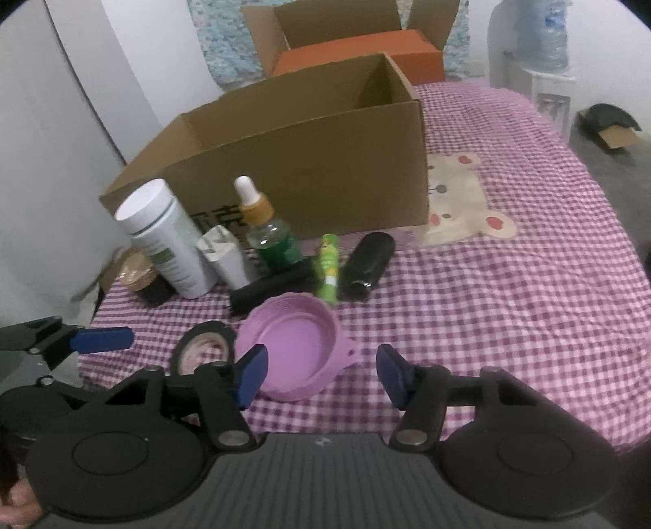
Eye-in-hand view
**The spot at <102, 288>: less than 46 cm from camera? Yes or no?**
No.

**The spot at <440, 401>: less than 5 cm from camera? Yes or no?**
No.

**The spot at <330, 372>: less than 33 cm from camera? Yes or no?**
Yes.

